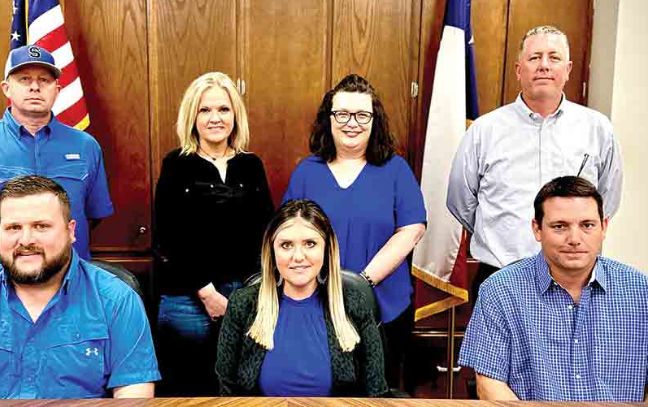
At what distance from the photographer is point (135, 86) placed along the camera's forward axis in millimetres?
3175

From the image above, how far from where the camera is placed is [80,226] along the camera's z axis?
2.62 meters

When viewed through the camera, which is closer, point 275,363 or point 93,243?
point 275,363

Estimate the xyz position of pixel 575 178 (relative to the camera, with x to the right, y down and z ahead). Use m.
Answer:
(0.75, -0.07, 1.90)

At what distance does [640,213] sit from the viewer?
334 centimetres

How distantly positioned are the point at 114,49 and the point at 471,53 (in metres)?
1.80

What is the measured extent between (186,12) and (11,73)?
3.24 feet

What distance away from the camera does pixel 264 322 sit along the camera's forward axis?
190 cm

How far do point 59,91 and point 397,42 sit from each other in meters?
1.72

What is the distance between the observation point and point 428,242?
10.6 feet

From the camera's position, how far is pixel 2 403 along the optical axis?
4.63ft

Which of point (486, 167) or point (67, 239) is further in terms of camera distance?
point (486, 167)

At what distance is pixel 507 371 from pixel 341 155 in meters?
1.21

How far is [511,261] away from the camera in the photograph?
2.70 meters

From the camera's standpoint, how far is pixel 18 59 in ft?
8.14

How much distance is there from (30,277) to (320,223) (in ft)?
2.88

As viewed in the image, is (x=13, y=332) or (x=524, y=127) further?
(x=524, y=127)

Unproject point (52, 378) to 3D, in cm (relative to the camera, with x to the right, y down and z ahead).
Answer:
(-72, 47, 162)

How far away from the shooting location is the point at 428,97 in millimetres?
3353

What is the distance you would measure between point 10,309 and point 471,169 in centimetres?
196

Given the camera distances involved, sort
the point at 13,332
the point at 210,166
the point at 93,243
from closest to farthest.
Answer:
the point at 13,332, the point at 210,166, the point at 93,243

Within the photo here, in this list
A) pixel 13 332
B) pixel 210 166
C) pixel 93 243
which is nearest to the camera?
pixel 13 332

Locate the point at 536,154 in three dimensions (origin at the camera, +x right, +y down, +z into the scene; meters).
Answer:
(0.90, -0.21, 2.71)
